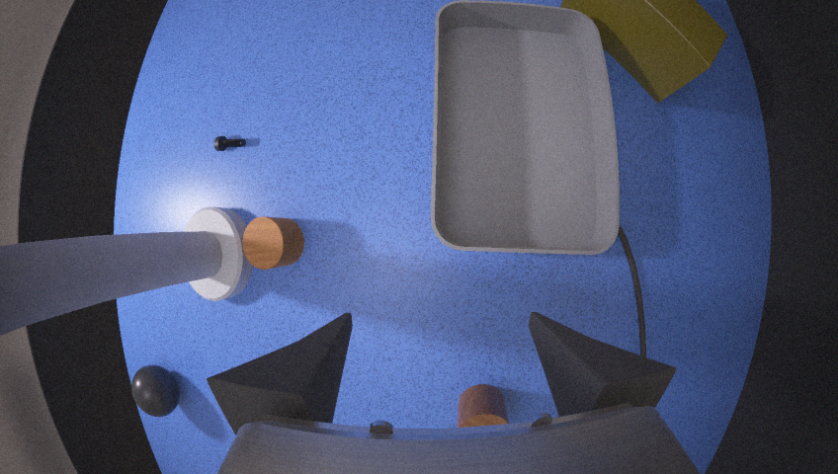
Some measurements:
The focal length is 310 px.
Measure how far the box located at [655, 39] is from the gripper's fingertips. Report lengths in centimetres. The separation between the fingertips and the box measures 25.1 centimeters.
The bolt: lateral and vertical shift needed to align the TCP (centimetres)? In the wrist camera view, aligning the jaws with the bolt takes a move of 19.3 centimeters to the left and 7.3 centimeters up.
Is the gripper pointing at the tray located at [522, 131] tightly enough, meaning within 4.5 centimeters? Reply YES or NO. NO.
